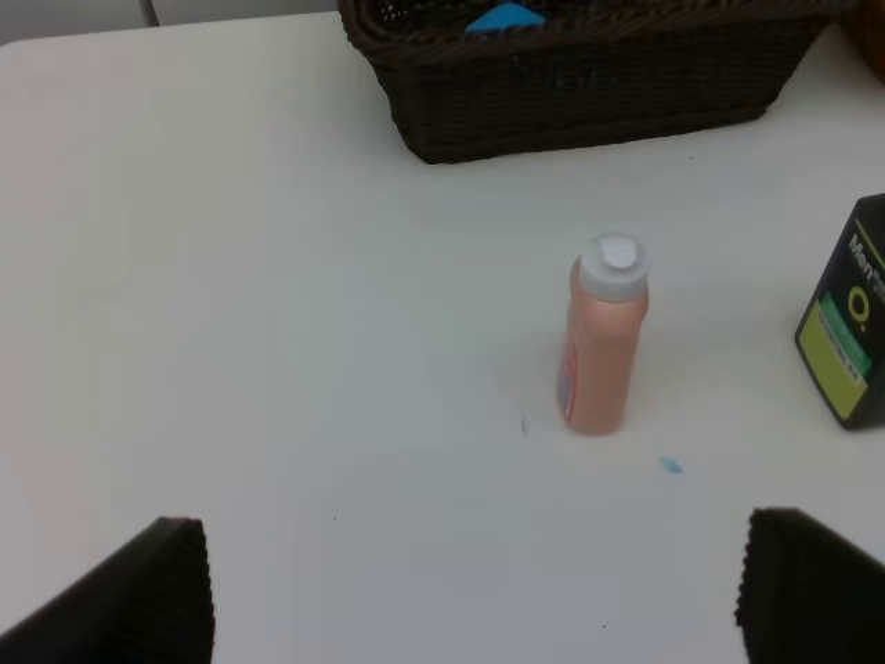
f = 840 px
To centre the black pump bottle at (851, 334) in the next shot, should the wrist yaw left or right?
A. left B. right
B. right
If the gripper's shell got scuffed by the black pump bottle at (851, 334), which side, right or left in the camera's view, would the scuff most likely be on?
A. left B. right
B. right
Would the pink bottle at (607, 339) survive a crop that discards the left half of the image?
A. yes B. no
A. yes
